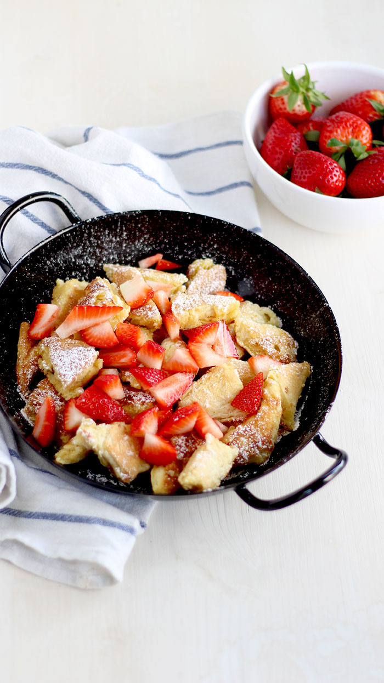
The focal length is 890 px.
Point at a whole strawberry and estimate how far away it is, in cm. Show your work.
Position in the image: (295, 97)
Endpoints: (269, 112), (314, 86)
Size in pixels = √((314 − 269)² + (112 − 86)²) = 52 px
Real size ≈ 3.8 cm
Depth = focal length × real size ÷ size in pixels = 890 × 3.8 ÷ 52 = 65.0 cm
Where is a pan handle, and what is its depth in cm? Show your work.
Position in the image: (305, 490)
Endpoints: (251, 506), (345, 454)
Size in pixels = √((345 − 251)² + (506 − 454)²) = 107 px
Real size ≈ 6.0 cm
Depth = focal length × real size ÷ size in pixels = 890 × 6.0 ÷ 107 = 49.9 cm
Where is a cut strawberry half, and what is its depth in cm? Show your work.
Position in the image: (85, 318)
Endpoints: (56, 330), (122, 306)
Size in pixels = √((122 − 56)² + (330 − 306)²) = 70 px
Real size ≈ 4.3 cm
Depth = focal length × real size ÷ size in pixels = 890 × 4.3 ÷ 70 = 54.7 cm
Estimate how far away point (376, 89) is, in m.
0.678
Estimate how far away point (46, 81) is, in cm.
75.9
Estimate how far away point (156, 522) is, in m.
0.532
